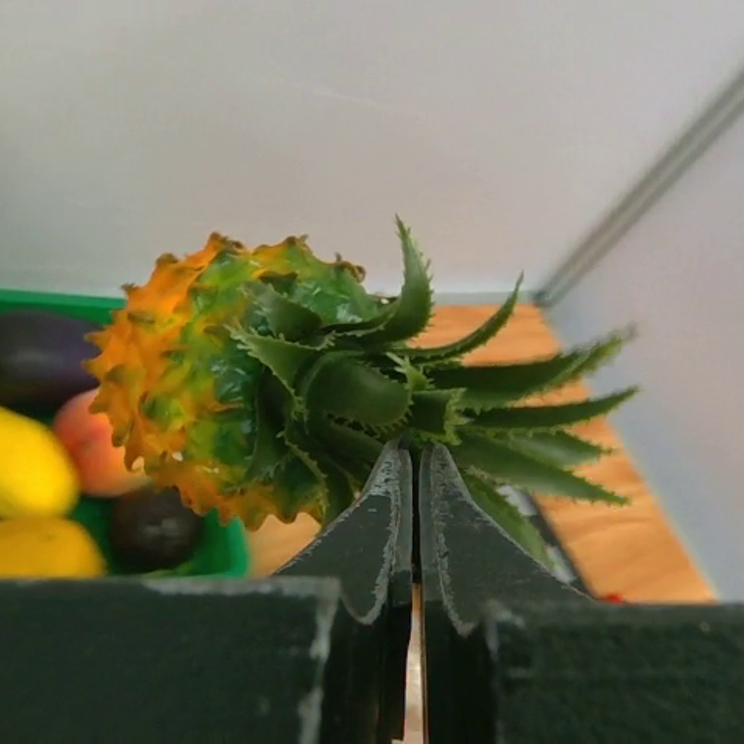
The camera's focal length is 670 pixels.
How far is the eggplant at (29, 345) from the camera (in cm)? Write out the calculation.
True size ≈ 7.0 cm
Endpoints: (23, 407), (34, 309)
Size in pixels = sqrt((34 - 23)^2 + (407 - 309)^2) = 99 px
Distance = focal length * true size / size in pixels = 670 * 7.0 / 99 = 47.4 cm
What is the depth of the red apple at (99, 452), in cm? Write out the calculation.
True size ≈ 7.6 cm
Endpoints: (72, 398), (120, 494)
Size in pixels = sqrt((120 - 72)^2 + (494 - 398)^2) = 107 px
Distance = focal length * true size / size in pixels = 670 * 7.6 / 107 = 47.6 cm
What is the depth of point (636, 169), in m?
0.84
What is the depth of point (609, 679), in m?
0.03
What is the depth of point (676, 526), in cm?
89.9
